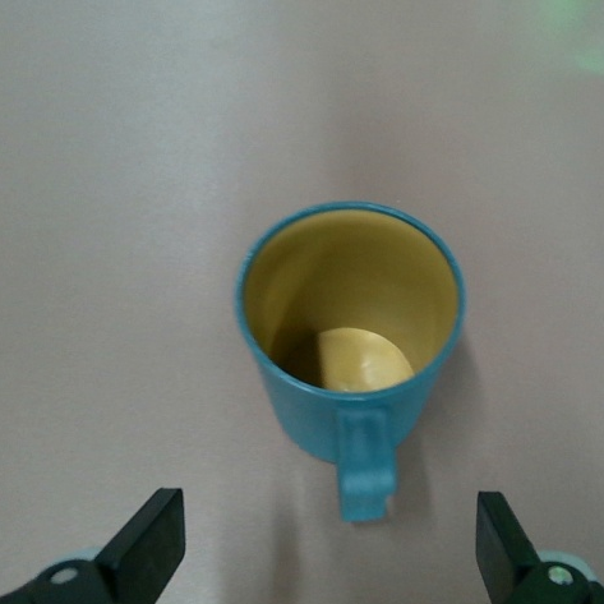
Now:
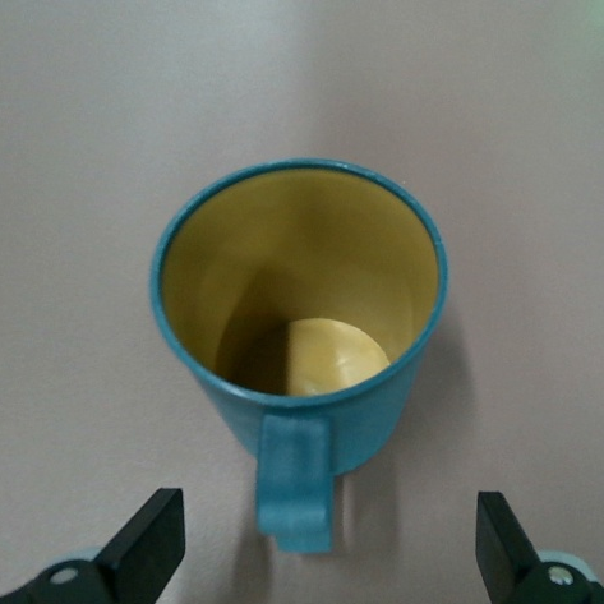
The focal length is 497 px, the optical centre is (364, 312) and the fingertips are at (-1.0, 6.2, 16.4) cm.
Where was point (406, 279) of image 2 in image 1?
[427, 295]
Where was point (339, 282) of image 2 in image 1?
[364, 298]
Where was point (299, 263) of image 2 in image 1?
[331, 283]
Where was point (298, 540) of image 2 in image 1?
[359, 508]
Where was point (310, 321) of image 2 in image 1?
[338, 330]
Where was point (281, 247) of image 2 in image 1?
[320, 271]
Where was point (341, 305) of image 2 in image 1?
[364, 316]
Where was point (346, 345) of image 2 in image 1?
[369, 349]
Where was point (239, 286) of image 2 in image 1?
[286, 303]
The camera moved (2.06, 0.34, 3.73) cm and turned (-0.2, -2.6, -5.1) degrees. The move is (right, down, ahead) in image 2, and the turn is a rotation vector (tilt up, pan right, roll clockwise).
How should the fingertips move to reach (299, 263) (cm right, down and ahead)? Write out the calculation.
In image 1: (331, 283)
Lens distortion: small
Without the rotation = (331, 283) rotated by (0.2, 2.6, 5.1) degrees = (356, 280)
Parallax in x = 356 - 299 = 57 px
Pixels from centre = 356 - 364 = -8 px
Depth = (focal length × move right - pixels from centre × move ahead) / parallax = (497 × 2.06 - (-8) × 3.73) / 57 = (1023.82 - (-29.84)) / 57 = 1053.66 / 57 = 18.5 cm
Right of the camera = (x - centre x) × depth / focal length = (299 - 364) × 18.5 / 497 = -2.4 cm
Down from the camera = (y - centre y) × depth / focal length = (263 - 312) × 18.5 / 497 = -1.8 cm
Offset = (right, down, depth) - fingertips = (-2.4, -1.8, 18.5) - (-1.0, 6.2, 16.4) = (-1.4, -8.0, 2.1) cm
Between the fingers? no
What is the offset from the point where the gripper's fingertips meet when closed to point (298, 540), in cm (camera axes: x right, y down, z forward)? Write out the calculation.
In image 1: (359, 508)
Lens distortion: small
Without the rotation = (359, 508) rotated by (0.2, 2.6, 5.1) degrees = (364, 506)
Parallax in x = 364 - 298 = 66 px
Pixels from centre = 364 - 364 = 0 px
Depth = (focal length × move right - pixels from centre × move ahead) / parallax = (497 × 2.06 - 0 × 3.73) / 66 = (1023.82 - 0) / 66 = 1023.82 / 66 = 15.5 cm
Right of the camera = (x - centre x) × depth / focal length = (298 - 364) × 15.5 / 497 = -2.1 cm
Down from the camera = (y - centre y) × depth / focal length = (540 - 312) × 15.5 / 497 = 7.1 cm
Offset = (right, down, depth) - fingertips = (-2.1, 7.1, 15.5) - (-1.0, 6.2, 16.4) = (-1.1, 0.9, -0.9) cm
Between the fingers? yes
